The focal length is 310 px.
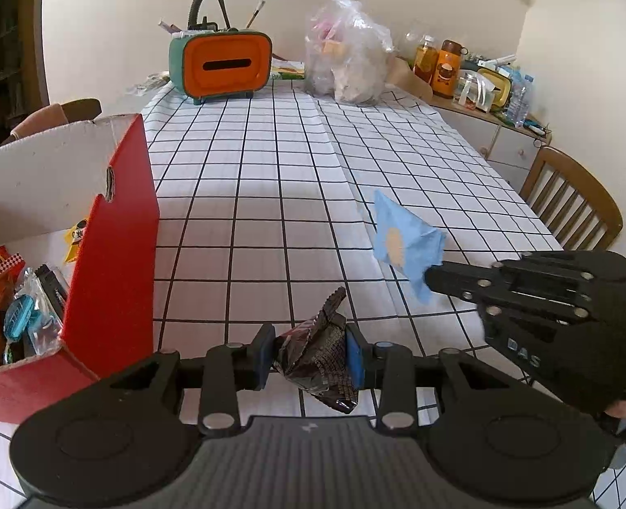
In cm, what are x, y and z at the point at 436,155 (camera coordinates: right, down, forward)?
(21.7, -17.5, 48.7)

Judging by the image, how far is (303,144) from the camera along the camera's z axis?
0.429 metres

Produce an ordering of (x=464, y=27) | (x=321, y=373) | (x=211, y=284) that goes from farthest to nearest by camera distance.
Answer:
(x=464, y=27) > (x=211, y=284) > (x=321, y=373)

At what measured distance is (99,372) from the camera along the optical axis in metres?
0.090

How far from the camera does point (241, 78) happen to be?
0.526m

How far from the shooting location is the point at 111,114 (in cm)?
48.0

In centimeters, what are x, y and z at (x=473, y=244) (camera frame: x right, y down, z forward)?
(18.3, -1.1, 31.5)

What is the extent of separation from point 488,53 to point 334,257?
122.4cm

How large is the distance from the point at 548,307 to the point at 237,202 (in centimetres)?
28.5

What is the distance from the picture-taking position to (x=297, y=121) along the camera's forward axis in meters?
0.500

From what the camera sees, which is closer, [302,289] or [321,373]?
[321,373]

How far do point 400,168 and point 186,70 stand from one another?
41.9 cm

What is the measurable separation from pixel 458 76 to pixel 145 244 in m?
0.961

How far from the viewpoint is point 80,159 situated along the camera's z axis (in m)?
0.200

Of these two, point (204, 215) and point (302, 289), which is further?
point (204, 215)

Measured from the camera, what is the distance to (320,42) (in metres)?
0.532

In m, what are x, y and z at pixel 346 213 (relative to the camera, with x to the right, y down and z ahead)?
(0.035, -0.044, 0.319)

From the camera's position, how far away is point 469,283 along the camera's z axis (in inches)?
6.42

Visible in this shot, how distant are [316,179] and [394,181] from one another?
107 mm

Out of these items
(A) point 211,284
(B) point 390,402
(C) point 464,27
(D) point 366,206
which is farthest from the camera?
(C) point 464,27

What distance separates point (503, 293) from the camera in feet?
0.452

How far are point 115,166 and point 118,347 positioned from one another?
0.107 meters

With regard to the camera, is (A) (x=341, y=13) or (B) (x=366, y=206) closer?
(B) (x=366, y=206)
